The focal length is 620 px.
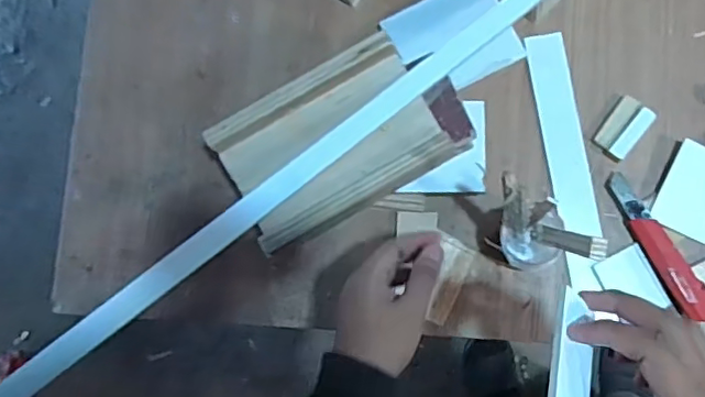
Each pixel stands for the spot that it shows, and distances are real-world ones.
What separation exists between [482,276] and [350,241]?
0.150 m

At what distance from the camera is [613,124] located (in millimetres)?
640

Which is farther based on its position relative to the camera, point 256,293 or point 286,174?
point 256,293

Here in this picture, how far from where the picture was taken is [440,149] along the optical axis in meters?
0.589

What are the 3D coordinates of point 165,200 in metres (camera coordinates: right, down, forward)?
(-0.207, 0.004, 0.779)

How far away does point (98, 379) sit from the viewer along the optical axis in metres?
1.572

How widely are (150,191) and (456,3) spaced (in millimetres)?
413

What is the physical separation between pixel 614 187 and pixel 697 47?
18.9 centimetres

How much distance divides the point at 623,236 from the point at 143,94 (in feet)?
1.869

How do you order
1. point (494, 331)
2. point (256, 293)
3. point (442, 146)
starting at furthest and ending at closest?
point (256, 293) → point (494, 331) → point (442, 146)

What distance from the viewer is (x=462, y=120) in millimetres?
614

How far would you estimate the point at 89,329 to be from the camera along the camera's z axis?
561 millimetres

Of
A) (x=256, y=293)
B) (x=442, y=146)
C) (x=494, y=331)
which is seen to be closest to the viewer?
(x=442, y=146)

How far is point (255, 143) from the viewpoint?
633 mm

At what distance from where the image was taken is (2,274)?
1.748 meters

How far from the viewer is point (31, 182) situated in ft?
5.661

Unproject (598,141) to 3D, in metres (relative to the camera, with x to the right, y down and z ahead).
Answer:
(0.268, -0.063, 0.643)

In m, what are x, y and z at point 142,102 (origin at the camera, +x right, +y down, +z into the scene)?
(-0.232, -0.109, 0.789)

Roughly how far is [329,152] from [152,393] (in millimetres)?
1163

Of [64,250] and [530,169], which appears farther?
[64,250]

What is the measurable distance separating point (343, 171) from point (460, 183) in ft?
0.401

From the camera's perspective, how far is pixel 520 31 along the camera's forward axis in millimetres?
686

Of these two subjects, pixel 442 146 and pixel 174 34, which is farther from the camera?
pixel 174 34
